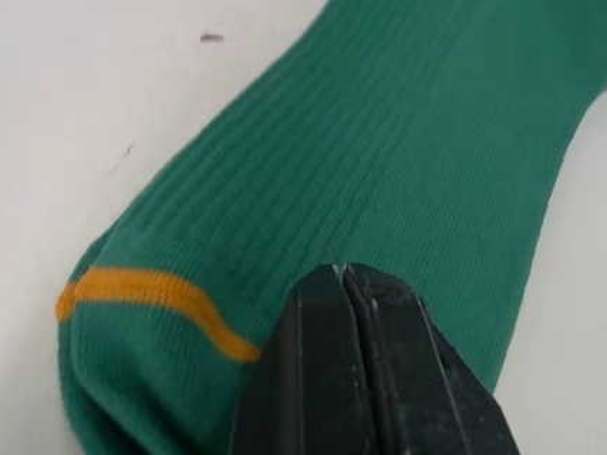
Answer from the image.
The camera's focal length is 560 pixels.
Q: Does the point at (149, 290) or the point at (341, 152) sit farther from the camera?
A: point at (341, 152)
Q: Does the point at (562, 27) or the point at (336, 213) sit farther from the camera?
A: point at (562, 27)
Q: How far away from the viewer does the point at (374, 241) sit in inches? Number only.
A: 4.4
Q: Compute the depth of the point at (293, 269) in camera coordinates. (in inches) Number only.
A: 4.0
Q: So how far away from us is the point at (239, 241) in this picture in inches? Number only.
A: 3.9
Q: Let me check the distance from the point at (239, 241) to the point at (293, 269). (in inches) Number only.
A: 0.4
